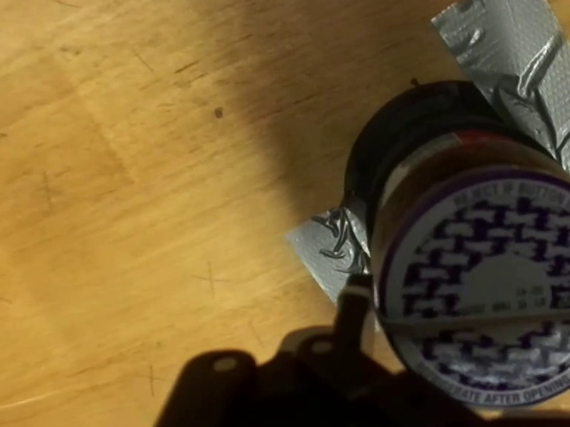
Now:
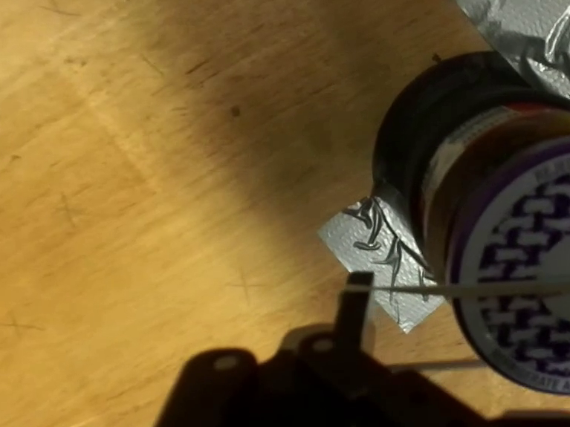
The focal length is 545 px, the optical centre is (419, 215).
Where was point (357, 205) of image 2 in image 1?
[326, 213]
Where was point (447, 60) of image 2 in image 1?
[424, 85]
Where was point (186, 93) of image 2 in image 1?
[174, 90]
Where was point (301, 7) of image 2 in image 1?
[290, 21]
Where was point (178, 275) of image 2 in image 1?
[148, 263]
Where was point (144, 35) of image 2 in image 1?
[138, 32]
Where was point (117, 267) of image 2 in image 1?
[90, 249]
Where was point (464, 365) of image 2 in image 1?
hidden
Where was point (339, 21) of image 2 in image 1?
[326, 38]
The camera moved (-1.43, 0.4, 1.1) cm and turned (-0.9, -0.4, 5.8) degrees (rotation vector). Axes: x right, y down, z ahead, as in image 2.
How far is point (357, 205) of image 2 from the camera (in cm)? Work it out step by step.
Same point in image 1: (326, 213)
Lens distortion: small
Without the rotation = (326, 213) rotated by (0.9, 0.4, -5.8) degrees = (330, 214)
Parallax in x = 330 - 357 = -27 px
Pixels from centre = 330 - 419 = -89 px
Depth = (focal length * move right - pixels from centre * move ahead) / parallax = (545 * (-1.43) - (-89) * 1.1) / (-27) = (-779.35 - (-97.9)) / (-27) = -681.45 / (-27) = 25.2 cm
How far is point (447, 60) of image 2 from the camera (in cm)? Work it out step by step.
Same point in image 1: (424, 85)
Lens distortion: small
Without the rotation = (424, 85) rotated by (0.9, 0.4, -5.8) degrees = (414, 76)
Parallax in x = 414 - 447 = -33 px
Pixels from centre = 414 - 419 = -5 px
Depth = (focal length * move right - pixels from centre * move ahead) / parallax = (545 * (-1.43) - (-5) * 1.1) / (-33) = (-779.35 - (-5.5)) / (-33) = -773.85 / (-33) = 23.4 cm
